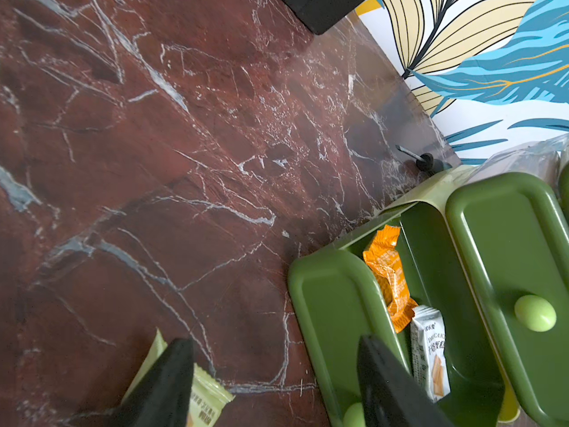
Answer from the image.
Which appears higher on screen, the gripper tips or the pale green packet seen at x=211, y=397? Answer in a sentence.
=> In the photo, the gripper tips appear higher than the pale green packet seen at x=211, y=397.
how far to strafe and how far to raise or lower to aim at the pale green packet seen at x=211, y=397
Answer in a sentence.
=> Move the gripper 3.1 cm to the left and 6.9 cm down.
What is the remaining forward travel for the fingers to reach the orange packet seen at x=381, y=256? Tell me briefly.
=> I'd say 15.0 cm.
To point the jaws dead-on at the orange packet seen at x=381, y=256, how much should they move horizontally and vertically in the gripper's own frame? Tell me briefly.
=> Move 9.7 cm to the right and 9.4 cm down.
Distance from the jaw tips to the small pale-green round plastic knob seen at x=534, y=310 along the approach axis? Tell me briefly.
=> 9.7 cm from the fingertips.
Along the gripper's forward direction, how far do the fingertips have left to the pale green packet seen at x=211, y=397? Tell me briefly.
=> 2.5 cm in the pointing direction.
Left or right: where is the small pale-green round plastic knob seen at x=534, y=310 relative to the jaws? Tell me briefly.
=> I'd say right.
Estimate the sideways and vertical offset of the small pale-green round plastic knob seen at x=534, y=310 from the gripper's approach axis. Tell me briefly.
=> Move 19.5 cm to the right and 9.7 cm down.
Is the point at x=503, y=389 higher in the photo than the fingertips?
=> No.
